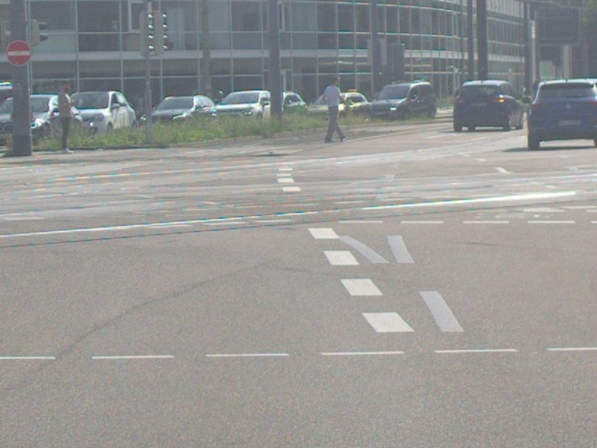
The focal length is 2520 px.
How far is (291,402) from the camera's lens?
42.4ft

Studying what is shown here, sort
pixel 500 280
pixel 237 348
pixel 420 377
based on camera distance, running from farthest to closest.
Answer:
pixel 500 280 → pixel 237 348 → pixel 420 377

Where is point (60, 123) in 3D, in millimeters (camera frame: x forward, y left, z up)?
(65341, 6184, 2598)

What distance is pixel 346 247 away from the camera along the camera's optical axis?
79.6ft

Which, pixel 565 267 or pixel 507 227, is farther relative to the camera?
pixel 507 227

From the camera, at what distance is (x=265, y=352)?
1546 centimetres

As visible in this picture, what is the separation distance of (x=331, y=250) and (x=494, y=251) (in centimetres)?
154

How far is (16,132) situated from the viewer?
6496cm

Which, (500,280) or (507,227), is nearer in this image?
(500,280)

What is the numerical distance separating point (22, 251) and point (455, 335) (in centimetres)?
827

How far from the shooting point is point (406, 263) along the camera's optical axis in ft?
73.7

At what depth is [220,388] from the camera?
13.5m

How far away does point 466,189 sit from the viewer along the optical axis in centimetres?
3468

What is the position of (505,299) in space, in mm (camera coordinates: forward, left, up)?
(19311, -1579, -565)

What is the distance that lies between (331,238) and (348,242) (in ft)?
1.41

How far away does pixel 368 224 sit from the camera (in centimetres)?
2722

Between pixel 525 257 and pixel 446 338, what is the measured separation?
667 cm

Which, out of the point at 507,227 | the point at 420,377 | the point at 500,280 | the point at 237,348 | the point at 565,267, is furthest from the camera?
the point at 507,227

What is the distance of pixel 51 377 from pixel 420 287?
22.5 feet

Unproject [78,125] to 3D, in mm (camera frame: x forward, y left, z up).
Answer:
(63710, 5591, 2482)

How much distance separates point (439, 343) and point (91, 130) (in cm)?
4898

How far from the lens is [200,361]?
591 inches
